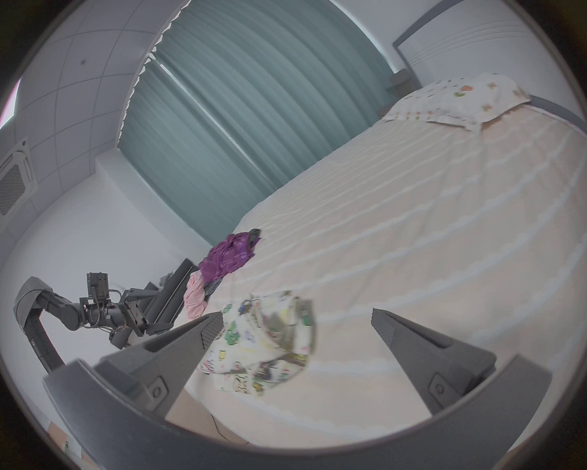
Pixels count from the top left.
- Do you think the surface at (176, 255) or the surface at (400, 159) is closer to the camera?
- That's the surface at (400, 159).
- does the surface at (230, 313) sit further than 0.16 m away from the lens
- Yes
- What's the depth to the surface at (320, 124) (meters)?
- 1.24 m.
- i need the depth for the surface at (190, 122)
Measure in meters.
- It's about 1.33 m away.
- camera to the surface at (292, 125) distance pls
Measure in meters.
- I'd estimate 1.29 m.
- How far is it from the surface at (179, 110) over to the surface at (292, 125) (meters)?
- 1.35 m or so.
- The surface at (179, 110) is how far from the camera (meters)?
- Around 1.24 m.
